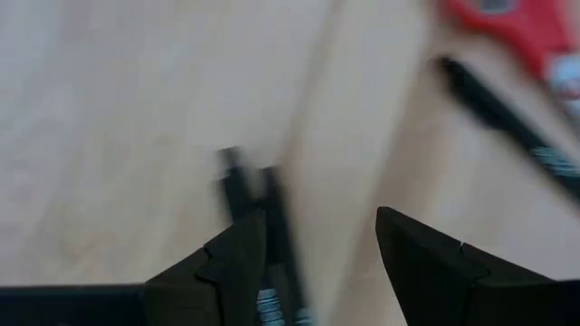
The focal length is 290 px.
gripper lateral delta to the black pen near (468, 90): Right 71 millimetres.
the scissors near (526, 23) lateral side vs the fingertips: Right.
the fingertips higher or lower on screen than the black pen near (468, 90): Lower.
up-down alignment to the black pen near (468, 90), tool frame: Up 42 millimetres.
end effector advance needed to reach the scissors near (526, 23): 48 millimetres.
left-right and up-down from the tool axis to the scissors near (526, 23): Right 95 millimetres / up 71 millimetres.
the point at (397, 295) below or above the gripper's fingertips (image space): Below.
